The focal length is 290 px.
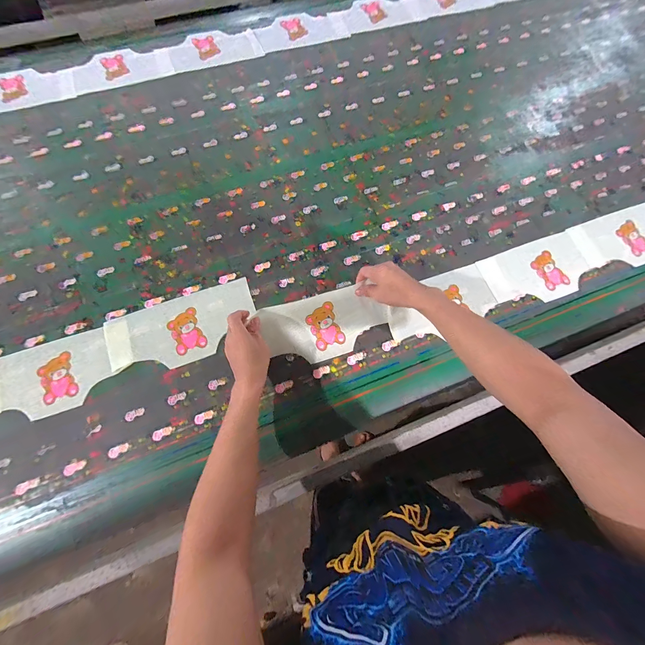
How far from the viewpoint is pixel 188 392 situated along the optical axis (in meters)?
0.540

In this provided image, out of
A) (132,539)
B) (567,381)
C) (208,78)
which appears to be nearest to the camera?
(567,381)

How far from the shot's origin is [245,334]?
474 mm

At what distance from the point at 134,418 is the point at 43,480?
17.0 cm

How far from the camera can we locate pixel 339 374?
558 millimetres

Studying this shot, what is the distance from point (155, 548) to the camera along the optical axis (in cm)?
48.1

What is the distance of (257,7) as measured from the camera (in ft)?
2.708

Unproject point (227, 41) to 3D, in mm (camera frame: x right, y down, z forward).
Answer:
(-260, -766, 778)

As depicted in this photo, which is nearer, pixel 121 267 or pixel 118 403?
pixel 118 403

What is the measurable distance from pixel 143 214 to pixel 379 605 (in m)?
0.773

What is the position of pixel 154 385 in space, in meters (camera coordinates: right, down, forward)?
(-0.316, 0.119, 0.537)

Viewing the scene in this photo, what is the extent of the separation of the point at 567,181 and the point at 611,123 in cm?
23.2

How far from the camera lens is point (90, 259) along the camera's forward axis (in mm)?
601

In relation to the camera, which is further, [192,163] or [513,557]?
[192,163]

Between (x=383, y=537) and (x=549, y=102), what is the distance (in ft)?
3.560

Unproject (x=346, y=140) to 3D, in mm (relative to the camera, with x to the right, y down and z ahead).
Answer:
(60, -455, 712)

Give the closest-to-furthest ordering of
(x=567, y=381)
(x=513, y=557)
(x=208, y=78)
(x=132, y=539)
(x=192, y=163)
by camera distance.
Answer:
(x=513, y=557) → (x=567, y=381) → (x=132, y=539) → (x=192, y=163) → (x=208, y=78)

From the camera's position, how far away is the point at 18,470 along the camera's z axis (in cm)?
49.2

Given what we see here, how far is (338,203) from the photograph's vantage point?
2.166 ft

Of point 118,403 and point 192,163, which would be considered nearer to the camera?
point 118,403

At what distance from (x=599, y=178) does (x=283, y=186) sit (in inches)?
30.66

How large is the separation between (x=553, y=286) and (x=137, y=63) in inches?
45.77

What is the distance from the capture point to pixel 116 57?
753mm
